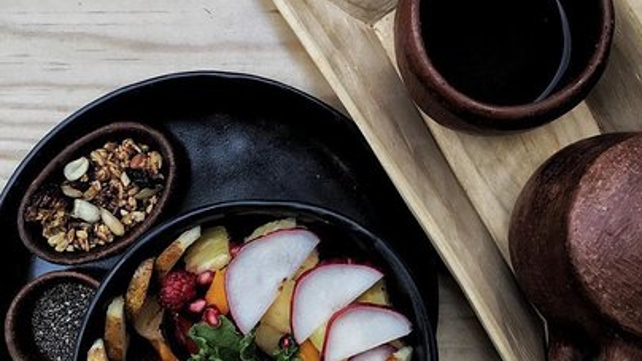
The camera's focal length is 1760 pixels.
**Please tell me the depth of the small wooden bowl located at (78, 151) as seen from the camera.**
85 cm, roughly.

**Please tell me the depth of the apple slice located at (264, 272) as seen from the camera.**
82 cm, roughly.

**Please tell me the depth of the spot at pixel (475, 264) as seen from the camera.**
84 cm, roughly.

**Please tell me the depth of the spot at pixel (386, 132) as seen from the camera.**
83 cm, roughly.

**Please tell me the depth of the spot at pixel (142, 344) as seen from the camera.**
85 cm, roughly.

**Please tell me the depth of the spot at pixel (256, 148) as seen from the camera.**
86 cm, roughly.

